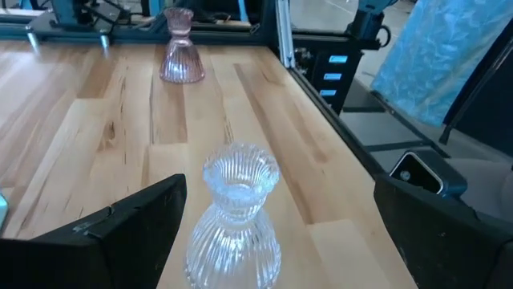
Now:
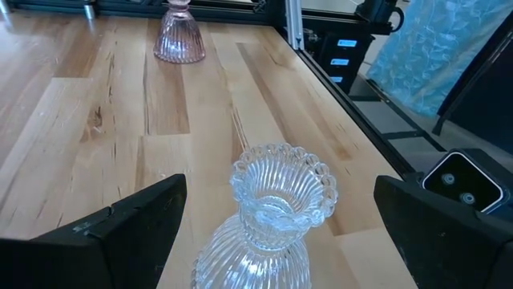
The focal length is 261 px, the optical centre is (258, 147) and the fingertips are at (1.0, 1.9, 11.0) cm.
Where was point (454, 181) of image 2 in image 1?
[410, 177]
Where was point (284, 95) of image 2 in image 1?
[273, 108]
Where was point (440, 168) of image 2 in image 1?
[399, 167]
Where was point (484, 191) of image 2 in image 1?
[431, 184]
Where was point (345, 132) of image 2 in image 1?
[325, 140]
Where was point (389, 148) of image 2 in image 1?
[364, 153]
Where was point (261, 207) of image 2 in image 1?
[229, 189]
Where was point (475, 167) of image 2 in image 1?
[424, 165]
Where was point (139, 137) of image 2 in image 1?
[145, 146]
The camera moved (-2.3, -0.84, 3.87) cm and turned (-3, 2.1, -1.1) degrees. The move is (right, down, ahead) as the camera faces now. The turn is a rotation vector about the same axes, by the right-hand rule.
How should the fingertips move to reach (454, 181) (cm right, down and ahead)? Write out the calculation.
In image 1: (410, 177)
Lens distortion: small
With the camera's turn undone = (410, 177) rotated by (3, -2.1, 1.1) degrees = (396, 166)
Parallax in x = 396 - 454 = -58 px
Pixels from centre = 396 - 258 = 138 px
Depth = (focal length * move right - pixels from centre * move ahead) / parallax = (261 * (-2.3) - 138 * 3.87) / (-58) = (-600.3 - 534.06) / (-58) = -1134.36 / (-58) = 19.6 cm
Right of the camera ≈ 15.0 cm
Down from the camera ≈ 2.6 cm
Offset = (right, down, depth) - fingertips = (15.0, 2.6, 19.6) - (1.0, 1.9, 11.0) = (14.0, 0.7, 8.6) cm
Between the fingers? no
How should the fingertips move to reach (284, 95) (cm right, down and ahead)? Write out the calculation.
In image 1: (273, 108)
Lens distortion: small
With the camera's turn undone = (273, 108) rotated by (3, -2.1, 1.1) degrees = (264, 94)
Parallax in x = 264 - 284 = -20 px
Pixels from centre = 264 - 258 = 6 px
Depth = (focal length * move right - pixels from centre * move ahead) / parallax = (261 * (-2.3) - 6 * 3.87) / (-20) = (-600.3 - 23.22) / (-20) = -623.52 / (-20) = 31.2 cm
Right of the camera = (x - centre x) * depth / focal length = (284 - 258) * 31.2 / 261 = 3.1 cm
Down from the camera = (y - centre y) * depth / focal length = (95 - 147) * 31.2 / 261 = -6.2 cm
Offset = (right, down, depth) - fingertips = (3.1, -6.2, 31.2) - (1.0, 1.9, 11.0) = (2.1, -8.1, 20.2) cm
Between the fingers? no
